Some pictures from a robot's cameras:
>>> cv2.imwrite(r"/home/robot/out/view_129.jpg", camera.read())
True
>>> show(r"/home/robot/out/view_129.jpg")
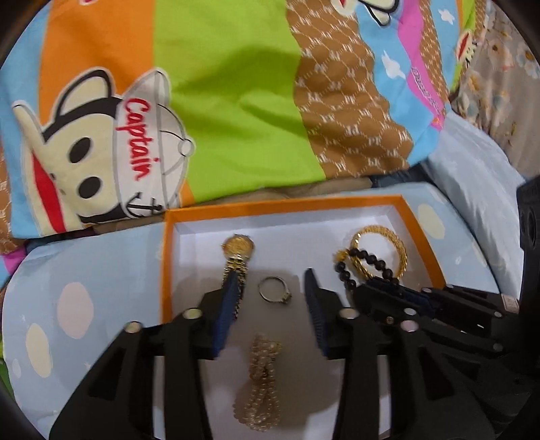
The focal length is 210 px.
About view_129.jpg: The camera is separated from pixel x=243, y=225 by 6.1in.
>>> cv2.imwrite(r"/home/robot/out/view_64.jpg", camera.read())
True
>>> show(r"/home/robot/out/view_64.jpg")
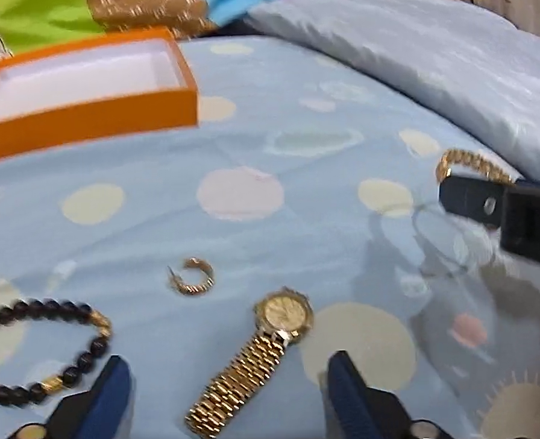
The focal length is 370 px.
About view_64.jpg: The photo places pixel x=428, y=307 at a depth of 6.2in.
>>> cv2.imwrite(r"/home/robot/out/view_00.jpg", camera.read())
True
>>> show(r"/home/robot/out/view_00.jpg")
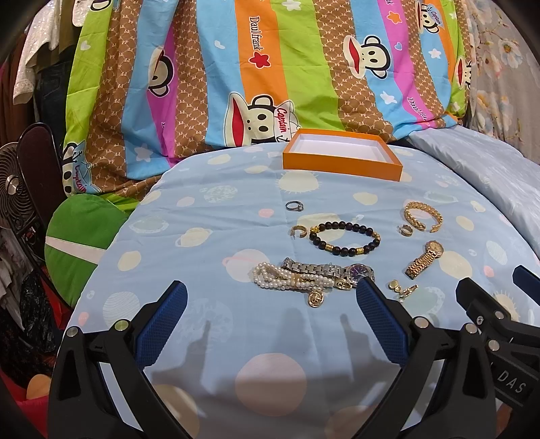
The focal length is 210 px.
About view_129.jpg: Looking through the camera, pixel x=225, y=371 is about 4.0in away.
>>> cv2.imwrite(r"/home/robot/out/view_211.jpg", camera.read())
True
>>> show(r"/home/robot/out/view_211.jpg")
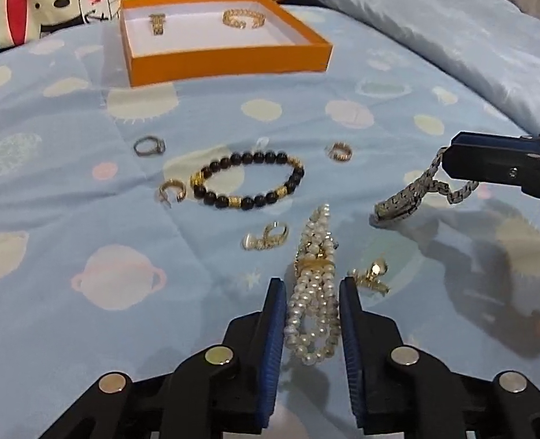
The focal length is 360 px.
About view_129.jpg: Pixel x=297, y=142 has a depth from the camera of 9.0in.
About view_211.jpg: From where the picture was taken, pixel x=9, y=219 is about 7.3in away.
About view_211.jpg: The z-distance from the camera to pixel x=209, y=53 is 11.4in.
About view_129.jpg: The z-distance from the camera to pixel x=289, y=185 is 9.0in.
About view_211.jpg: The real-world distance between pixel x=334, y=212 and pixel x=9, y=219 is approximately 8.5in.
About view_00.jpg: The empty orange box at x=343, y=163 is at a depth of 12.2in.
